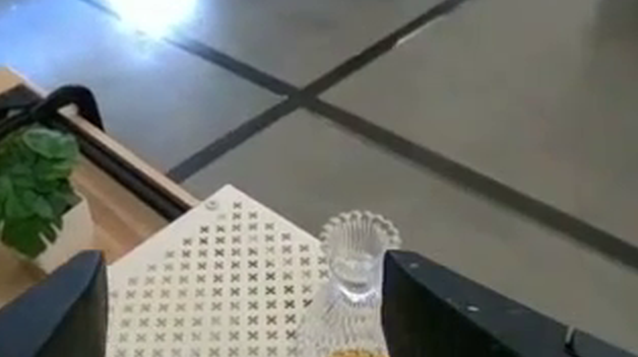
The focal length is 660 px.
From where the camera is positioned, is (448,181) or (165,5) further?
(165,5)

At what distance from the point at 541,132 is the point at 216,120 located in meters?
1.01

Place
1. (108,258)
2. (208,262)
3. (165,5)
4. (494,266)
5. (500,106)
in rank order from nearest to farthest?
(208,262) → (108,258) → (494,266) → (500,106) → (165,5)

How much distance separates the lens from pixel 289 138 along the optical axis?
83.71 inches

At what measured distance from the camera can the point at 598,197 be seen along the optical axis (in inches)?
75.56

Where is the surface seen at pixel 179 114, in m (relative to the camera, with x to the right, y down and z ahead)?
(-0.486, -0.223, 2.248)

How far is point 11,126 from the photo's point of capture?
2.493 ft

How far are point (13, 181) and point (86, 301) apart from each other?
19.28 inches

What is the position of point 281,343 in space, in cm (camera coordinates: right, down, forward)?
(-2.3, 9.6, 38.8)

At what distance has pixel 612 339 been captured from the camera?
1579 mm

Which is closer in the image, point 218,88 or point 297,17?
point 218,88

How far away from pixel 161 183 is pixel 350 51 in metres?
1.93

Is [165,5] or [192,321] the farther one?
[165,5]

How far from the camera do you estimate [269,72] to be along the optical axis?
243.4 centimetres

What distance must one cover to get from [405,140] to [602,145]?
21.71 inches

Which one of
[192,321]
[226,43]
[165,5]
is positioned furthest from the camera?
[165,5]

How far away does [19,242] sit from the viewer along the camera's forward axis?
1.706ft

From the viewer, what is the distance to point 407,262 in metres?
0.10

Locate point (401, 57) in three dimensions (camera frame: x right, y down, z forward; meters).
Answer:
(0.284, -0.439, 2.479)

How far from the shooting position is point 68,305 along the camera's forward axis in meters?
0.08

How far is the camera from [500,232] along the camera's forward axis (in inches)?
71.98

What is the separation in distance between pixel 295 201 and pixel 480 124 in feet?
2.18

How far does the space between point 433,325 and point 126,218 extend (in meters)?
0.61
